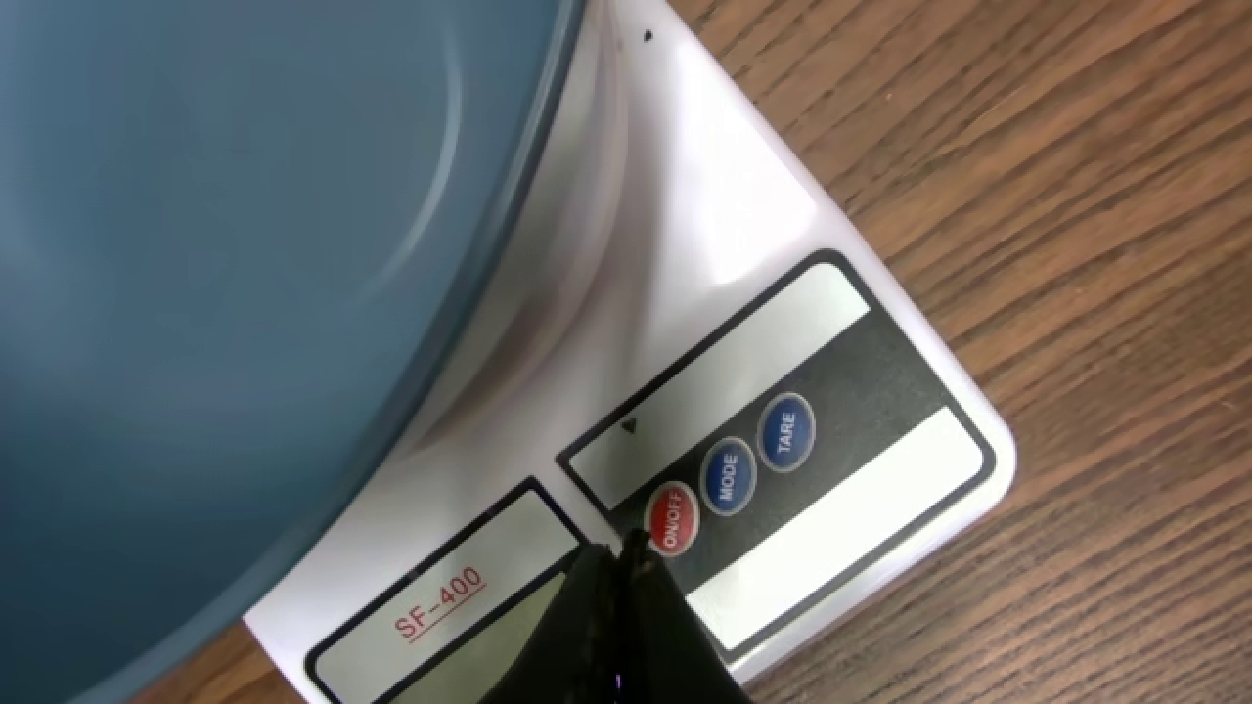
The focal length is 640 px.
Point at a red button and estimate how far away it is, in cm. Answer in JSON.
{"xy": [671, 519], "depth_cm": 12.8}
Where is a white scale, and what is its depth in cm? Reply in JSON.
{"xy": [707, 390], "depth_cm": 12.5}
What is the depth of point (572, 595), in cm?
7.5
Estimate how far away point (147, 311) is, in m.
0.12
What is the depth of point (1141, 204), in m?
0.13
